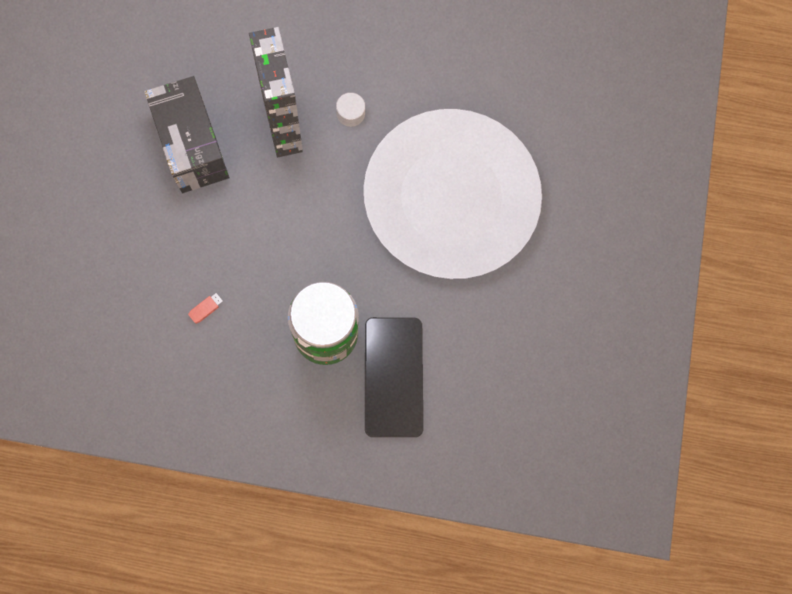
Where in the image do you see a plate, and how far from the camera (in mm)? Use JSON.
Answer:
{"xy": [452, 193], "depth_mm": 1278}

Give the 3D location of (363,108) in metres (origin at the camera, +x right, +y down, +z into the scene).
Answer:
(-0.046, -0.262, 1.275)

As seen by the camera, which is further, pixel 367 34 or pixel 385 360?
pixel 367 34

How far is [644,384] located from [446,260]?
1.031 ft

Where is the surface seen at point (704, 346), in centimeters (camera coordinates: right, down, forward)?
(64.7, 10.3, 192.6)

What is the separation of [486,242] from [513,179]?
10.0cm

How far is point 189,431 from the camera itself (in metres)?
1.19

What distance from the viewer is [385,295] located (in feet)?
4.09

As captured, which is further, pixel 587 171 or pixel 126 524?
pixel 126 524

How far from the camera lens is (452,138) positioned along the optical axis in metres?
1.29

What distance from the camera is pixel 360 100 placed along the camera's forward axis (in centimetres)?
127.8

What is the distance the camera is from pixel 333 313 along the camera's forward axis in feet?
3.61

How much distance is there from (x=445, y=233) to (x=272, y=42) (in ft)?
1.13

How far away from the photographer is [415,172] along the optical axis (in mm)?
1282

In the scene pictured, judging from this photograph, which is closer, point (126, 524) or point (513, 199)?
point (513, 199)

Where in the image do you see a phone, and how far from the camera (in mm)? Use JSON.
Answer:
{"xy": [394, 377], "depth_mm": 1213}

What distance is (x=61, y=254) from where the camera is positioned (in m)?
1.24

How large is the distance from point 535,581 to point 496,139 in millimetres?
946

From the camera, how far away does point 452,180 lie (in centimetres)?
128.2
